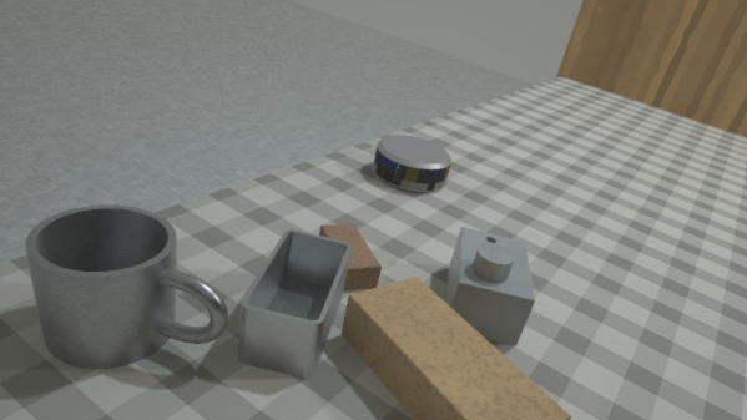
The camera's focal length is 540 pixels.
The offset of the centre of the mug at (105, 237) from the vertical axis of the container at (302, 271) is 4.4 in.
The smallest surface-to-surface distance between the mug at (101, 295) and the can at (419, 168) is 11.2 in.
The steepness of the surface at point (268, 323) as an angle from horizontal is 90 deg.
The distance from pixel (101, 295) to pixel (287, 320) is 3.8 in.
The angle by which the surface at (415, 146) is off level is 0 deg.
